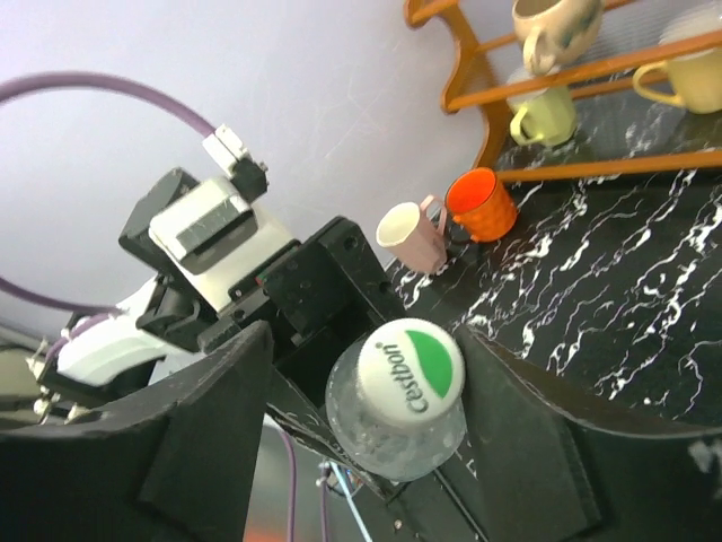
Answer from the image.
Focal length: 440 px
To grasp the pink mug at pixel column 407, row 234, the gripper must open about 11.0 centimetres.
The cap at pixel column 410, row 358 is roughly 3.1 centimetres across.
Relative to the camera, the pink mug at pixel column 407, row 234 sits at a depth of 67.4 centimetres.
